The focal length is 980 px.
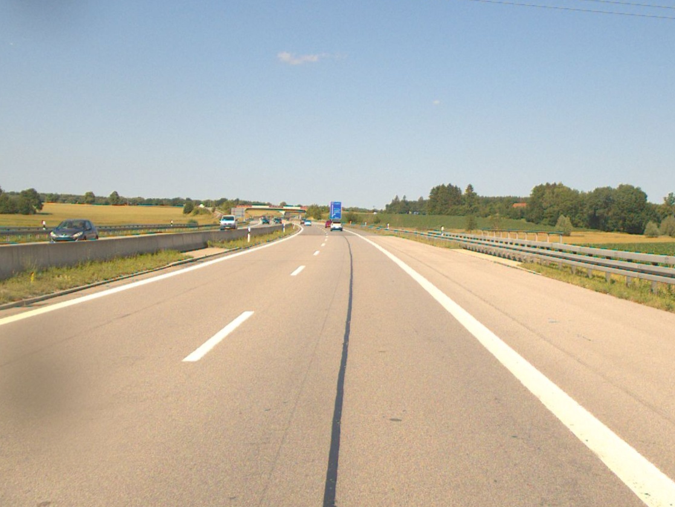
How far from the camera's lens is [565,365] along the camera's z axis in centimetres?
1058

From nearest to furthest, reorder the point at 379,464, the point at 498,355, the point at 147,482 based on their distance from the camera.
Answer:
the point at 147,482 → the point at 379,464 → the point at 498,355

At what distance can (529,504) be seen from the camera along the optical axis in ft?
17.4

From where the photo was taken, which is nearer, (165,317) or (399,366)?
(399,366)

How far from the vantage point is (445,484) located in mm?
5709

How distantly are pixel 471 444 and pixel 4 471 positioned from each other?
3.03 meters

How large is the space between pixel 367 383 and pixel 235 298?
1060 cm

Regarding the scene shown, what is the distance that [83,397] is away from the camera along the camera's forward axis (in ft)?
28.7

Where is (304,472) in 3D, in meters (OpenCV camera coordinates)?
(-0.20, 1.29, 6.09)

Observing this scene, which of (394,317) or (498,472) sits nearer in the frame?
(498,472)

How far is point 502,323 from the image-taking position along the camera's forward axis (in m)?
14.9

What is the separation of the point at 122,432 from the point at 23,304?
12688mm

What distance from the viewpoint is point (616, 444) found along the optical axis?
6.91 metres

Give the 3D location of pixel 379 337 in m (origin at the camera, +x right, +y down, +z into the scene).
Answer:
(0.56, 1.07, 13.10)

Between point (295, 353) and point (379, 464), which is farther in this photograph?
point (295, 353)

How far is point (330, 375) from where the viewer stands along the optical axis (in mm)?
9939

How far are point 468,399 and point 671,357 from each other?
12.2ft

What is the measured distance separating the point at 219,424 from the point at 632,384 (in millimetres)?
4156

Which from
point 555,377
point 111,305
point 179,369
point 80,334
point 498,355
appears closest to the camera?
point 555,377

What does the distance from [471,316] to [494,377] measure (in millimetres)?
6523

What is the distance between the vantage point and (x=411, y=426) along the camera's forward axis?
7.39 metres

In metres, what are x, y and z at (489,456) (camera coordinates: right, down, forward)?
(1.00, 1.28, 6.47)

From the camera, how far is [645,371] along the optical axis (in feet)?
33.2
